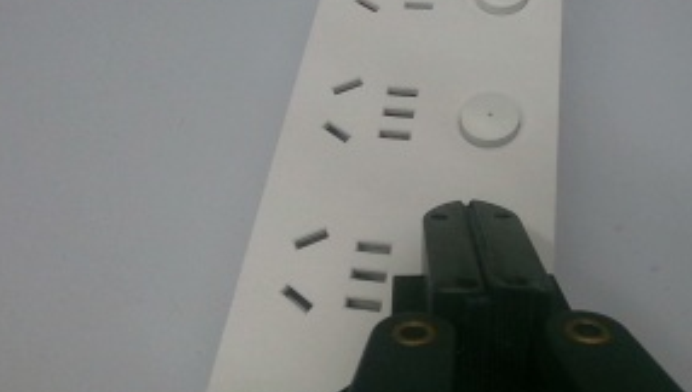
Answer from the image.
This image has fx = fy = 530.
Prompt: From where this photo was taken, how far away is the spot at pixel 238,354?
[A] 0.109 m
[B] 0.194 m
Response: [A] 0.109 m

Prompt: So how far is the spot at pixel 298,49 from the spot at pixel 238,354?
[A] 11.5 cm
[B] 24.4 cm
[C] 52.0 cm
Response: [A] 11.5 cm

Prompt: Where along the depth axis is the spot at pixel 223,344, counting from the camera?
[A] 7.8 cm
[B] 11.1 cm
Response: [B] 11.1 cm

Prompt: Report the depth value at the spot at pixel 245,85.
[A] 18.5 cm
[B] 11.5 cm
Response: [A] 18.5 cm

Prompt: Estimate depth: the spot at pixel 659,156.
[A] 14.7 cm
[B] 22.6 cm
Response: [A] 14.7 cm

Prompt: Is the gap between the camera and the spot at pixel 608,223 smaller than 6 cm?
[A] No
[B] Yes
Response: [A] No

